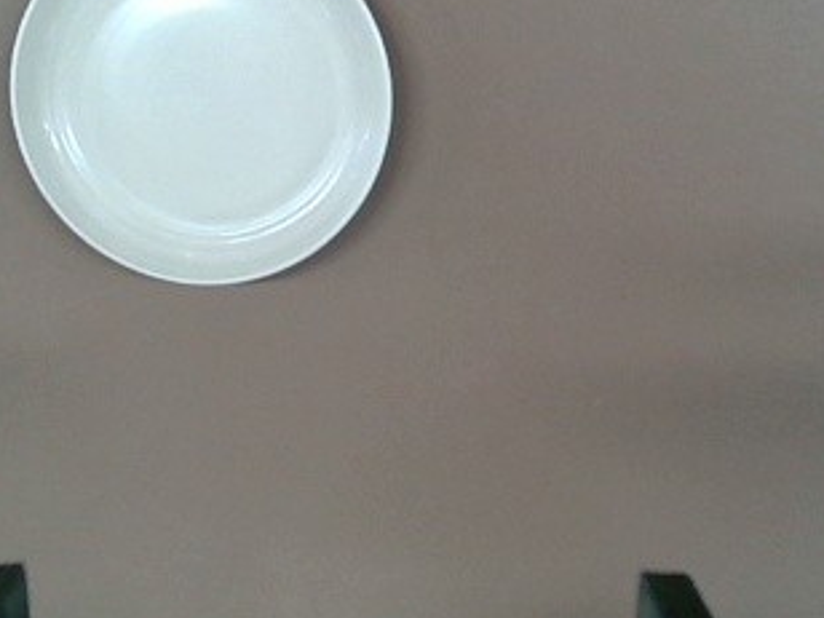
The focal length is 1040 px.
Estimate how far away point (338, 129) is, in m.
0.558
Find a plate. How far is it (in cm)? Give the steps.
Position in the image: (199, 60)
Endpoints: (12, 93), (389, 93)
Size in the image = 389 - 12 = 377 px
True size: about 19.7 cm
Distance from the camera = focal length * true size / size in the image = 1040 * 19.7 / 377 = 54.3 cm
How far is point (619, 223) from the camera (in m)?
0.572
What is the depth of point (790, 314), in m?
0.580
